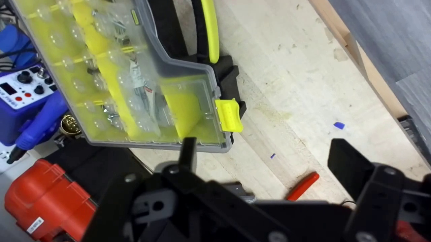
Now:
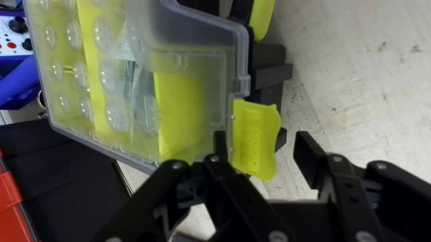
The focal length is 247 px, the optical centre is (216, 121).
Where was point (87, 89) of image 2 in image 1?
[118, 112]
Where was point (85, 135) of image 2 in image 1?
[122, 141]
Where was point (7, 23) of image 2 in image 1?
[16, 78]
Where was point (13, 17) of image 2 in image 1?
[19, 72]
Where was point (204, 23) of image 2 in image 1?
[189, 67]
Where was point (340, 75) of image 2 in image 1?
[264, 65]
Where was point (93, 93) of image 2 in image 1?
[123, 114]
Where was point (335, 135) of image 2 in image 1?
[271, 97]
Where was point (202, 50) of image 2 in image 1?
[192, 80]
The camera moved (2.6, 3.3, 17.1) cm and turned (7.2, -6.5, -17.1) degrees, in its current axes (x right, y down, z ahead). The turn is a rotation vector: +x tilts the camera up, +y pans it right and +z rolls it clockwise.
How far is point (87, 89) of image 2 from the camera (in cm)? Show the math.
Same point in image 1: (118, 112)
Lens distortion: small
With the camera's turn undone = (118, 112) rotated by (-7.2, 6.5, 17.1) degrees = (151, 119)
Shift in x = 151 - 87 = 64 px
Pixels from centre = 151 - 216 = -65 px
Depth = (focal length * move right - pixels from centre * move ahead) / shift = (247 * 2.6 - (-65) * 17.1) / 64 = (642.2 - (-1111.5)) / 64 = 1753.7 / 64 = 27.4 cm
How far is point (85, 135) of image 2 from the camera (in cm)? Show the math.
Same point in image 1: (122, 141)
Lens distortion: small
With the camera's turn undone = (122, 141) rotated by (-7.2, 6.5, 17.1) degrees = (146, 147)
Shift in x = 146 - 85 = 61 px
Pixels from centre = 146 - 216 = -70 px
Depth = (focal length * move right - pixels from centre * move ahead) / shift = (247 * 2.6 - (-70) * 17.1) / 61 = (642.2 - (-1197)) / 61 = 1839.2 / 61 = 30.2 cm
